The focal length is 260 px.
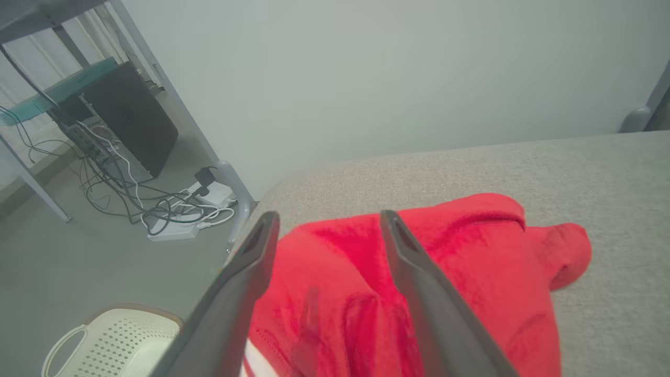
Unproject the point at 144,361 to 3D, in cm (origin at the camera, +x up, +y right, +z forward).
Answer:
(-39.2, -41.2, 54.1)

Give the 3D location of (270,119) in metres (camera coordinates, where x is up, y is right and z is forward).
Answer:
(0.141, -0.143, 0.586)

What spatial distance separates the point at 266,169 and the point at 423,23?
0.483m

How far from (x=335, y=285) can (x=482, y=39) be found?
0.491 m

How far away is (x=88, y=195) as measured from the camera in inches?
50.17

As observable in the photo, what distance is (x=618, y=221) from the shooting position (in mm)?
198

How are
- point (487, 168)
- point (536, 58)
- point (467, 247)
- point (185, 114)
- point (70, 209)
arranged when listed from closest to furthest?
1. point (467, 247)
2. point (487, 168)
3. point (536, 58)
4. point (185, 114)
5. point (70, 209)

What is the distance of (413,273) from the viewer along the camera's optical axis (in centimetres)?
7.3

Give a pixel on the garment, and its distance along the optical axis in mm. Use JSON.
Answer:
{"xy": [471, 262], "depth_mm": 158}

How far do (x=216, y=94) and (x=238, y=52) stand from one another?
0.112 metres

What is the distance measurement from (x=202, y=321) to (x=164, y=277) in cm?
87.9

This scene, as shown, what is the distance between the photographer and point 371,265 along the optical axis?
17.7 cm

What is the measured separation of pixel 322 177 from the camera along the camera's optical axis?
1.224 feet

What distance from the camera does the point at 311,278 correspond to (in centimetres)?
15.9

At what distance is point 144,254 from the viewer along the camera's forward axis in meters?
0.851

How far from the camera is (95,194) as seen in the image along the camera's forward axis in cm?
125.5

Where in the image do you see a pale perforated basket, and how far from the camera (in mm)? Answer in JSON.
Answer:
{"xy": [120, 334], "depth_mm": 523}

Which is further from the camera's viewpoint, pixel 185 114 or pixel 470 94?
pixel 185 114

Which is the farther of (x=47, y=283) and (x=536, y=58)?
(x=47, y=283)
